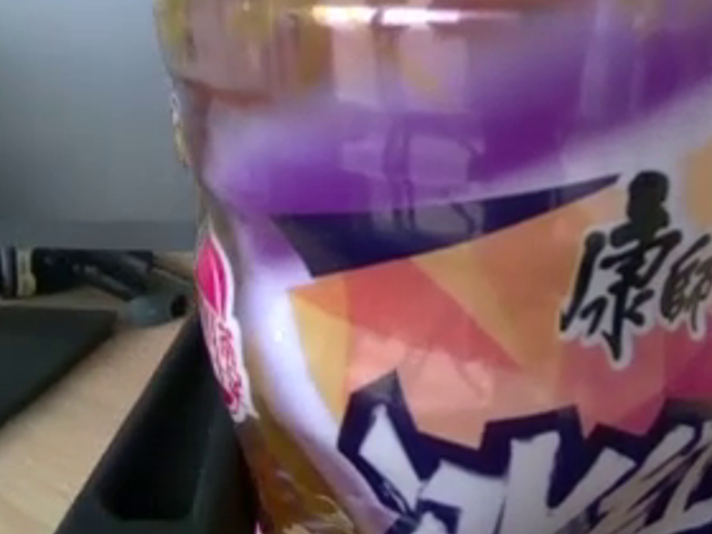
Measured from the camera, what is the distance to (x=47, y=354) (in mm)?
543

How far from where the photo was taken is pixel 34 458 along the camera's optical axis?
0.45 m

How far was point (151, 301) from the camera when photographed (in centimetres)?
60.2

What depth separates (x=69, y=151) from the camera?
0.47 meters

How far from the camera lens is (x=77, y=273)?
2.192 feet

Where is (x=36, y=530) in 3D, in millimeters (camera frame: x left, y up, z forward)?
(150, -124, 391)

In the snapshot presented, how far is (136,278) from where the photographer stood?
2.119 feet

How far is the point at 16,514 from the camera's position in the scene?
1.332 ft

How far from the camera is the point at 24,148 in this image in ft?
1.60

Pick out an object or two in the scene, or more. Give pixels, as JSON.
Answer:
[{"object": "bottle", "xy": [525, 278]}]

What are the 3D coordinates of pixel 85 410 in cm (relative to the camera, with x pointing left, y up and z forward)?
(15.9, -8.5, 49.1)
